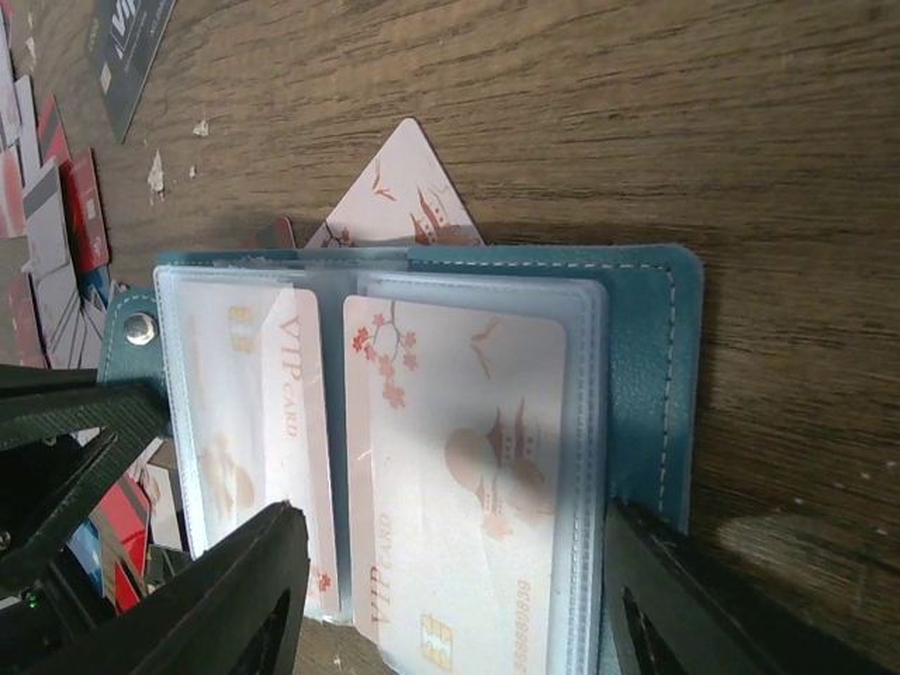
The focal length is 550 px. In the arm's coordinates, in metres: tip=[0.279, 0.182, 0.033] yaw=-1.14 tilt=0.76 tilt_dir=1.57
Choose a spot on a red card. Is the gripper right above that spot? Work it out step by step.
Red card: pixel (89, 228)
Going straight down, the gripper lands at: (494, 514)
Offset right in the picture ≈ -0.254 m
Offset up in the picture ≈ 0.062 m
Picture right, in the arm's axes = (cos(yaw), sin(yaw)) = (cos(-1.14), sin(-1.14)) = (0.418, -0.909)
Picture up, in the arm's axes = (-sin(yaw), cos(yaw)) = (0.909, 0.418)
Move = offset right * picture right + offset up * picture up = -0.254 * (0.418, -0.909) + 0.062 * (0.909, 0.418) = (-0.050, 0.257) m
Goal = tip + move = (0.279, 0.182) + (-0.050, 0.257) = (0.229, 0.439) m
Length of the move = sqrt((-0.050)^2 + 0.257^2) = 0.262 m
Lined up (within 0.02 m)? 0.262 >= 0.02, so no
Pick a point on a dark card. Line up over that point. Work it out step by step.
Dark card: pixel (127, 31)
Going straight down, the gripper lands at: (494, 514)
Offset right in the picture ≈ -0.184 m
Offset up in the picture ≈ 0.134 m
Picture right, in the arm's axes = (cos(yaw), sin(yaw)) = (cos(-1.14), sin(-1.14)) = (0.418, -0.909)
Picture up, in the arm's axes = (-sin(yaw), cos(yaw)) = (0.909, 0.418)
Move = offset right * picture right + offset up * picture up = -0.184 * (0.418, -0.909) + 0.134 * (0.909, 0.418) = (0.045, 0.223) m
Goal = tip + move = (0.279, 0.182) + (0.045, 0.223) = (0.324, 0.405) m
Length of the move = sqrt(0.045^2 + 0.223^2) = 0.227 m
Lined up already (within 0.02 m)? 0.227 >= 0.02, so no
